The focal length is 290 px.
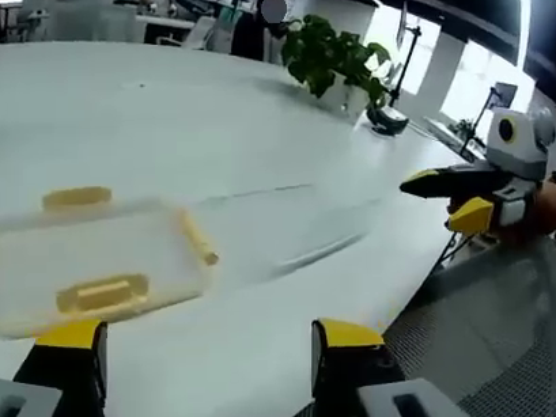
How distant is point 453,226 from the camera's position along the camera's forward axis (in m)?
0.203

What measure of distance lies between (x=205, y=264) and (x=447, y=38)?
5.740m

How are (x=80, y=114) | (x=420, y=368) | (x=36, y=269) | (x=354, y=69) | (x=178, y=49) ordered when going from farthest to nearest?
(x=178, y=49) → (x=354, y=69) → (x=80, y=114) → (x=420, y=368) → (x=36, y=269)

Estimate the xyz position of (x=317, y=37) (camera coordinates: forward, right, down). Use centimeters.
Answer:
(75.4, 14.0, -50.6)

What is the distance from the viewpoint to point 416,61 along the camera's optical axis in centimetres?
431.7

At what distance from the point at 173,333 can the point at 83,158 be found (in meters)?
0.228

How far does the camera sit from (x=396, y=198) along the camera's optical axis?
505mm

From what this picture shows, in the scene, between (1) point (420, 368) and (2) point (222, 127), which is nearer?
(1) point (420, 368)

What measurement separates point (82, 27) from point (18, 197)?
133.8cm

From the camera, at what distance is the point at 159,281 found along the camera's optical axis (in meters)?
0.198

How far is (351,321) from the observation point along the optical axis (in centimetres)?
24.0

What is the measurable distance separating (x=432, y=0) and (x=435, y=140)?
426.8cm

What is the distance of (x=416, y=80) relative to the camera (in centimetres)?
442.7

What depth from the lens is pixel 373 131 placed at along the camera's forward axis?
2.958 ft

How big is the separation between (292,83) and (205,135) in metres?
0.800

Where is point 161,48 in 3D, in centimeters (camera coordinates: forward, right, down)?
(94.9, -44.3, -64.0)

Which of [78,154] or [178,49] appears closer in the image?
[78,154]

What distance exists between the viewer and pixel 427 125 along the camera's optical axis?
317.9 cm

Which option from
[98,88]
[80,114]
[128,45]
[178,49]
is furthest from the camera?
[178,49]

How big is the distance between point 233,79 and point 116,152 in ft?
2.003

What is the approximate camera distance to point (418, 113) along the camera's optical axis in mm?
4558

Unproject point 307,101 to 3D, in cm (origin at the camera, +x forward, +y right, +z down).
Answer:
(89.4, 10.6, -34.5)

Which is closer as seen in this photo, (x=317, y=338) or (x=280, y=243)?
(x=317, y=338)
